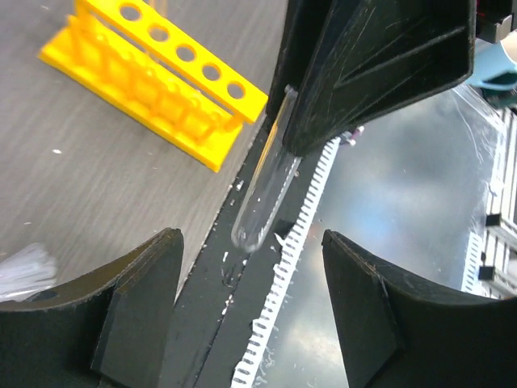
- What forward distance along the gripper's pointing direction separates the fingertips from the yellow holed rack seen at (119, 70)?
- 0.259 m
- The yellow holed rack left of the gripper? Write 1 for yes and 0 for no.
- 1
